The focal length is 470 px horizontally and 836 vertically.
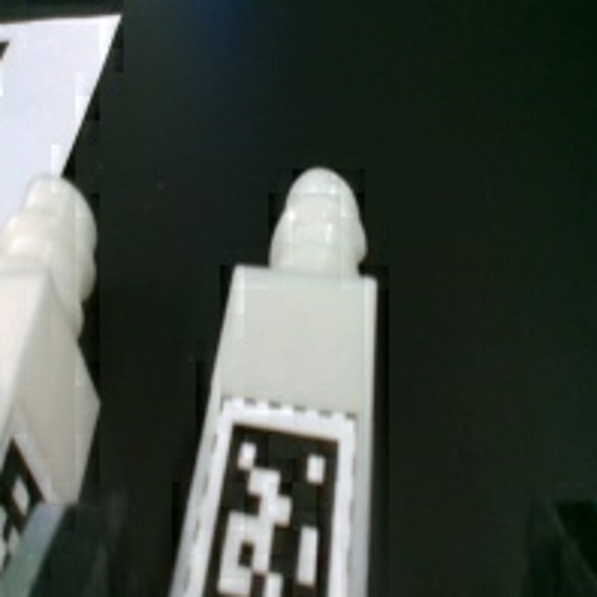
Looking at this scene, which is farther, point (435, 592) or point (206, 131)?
point (206, 131)

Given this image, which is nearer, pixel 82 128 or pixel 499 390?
pixel 499 390

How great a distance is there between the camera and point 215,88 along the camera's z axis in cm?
18.4

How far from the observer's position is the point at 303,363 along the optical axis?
92mm

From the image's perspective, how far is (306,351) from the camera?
3.66 inches

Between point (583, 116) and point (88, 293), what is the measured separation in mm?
159

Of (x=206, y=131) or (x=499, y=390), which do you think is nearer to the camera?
(x=499, y=390)

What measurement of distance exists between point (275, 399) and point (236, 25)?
137 millimetres

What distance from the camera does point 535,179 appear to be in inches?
5.88

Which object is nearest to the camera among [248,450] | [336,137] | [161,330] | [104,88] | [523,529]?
[248,450]

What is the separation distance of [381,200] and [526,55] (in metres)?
0.070

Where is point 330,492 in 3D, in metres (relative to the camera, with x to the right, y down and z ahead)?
(0.005, 0.019, 0.081)

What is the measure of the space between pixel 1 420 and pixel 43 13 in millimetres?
165

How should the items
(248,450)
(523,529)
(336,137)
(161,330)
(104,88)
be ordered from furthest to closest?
(104,88), (336,137), (161,330), (523,529), (248,450)

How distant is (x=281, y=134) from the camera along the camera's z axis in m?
0.169

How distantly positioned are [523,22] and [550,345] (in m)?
0.092

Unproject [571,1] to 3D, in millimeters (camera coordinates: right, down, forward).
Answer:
(107, -66, 187)

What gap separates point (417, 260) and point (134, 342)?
8.3cm

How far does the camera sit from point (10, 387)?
0.317 ft

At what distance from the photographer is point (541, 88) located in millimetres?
167

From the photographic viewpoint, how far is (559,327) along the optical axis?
0.126 m

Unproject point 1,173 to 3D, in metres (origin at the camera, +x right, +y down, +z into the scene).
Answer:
(-0.109, -0.026, 0.174)

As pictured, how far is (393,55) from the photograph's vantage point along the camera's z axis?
183 mm
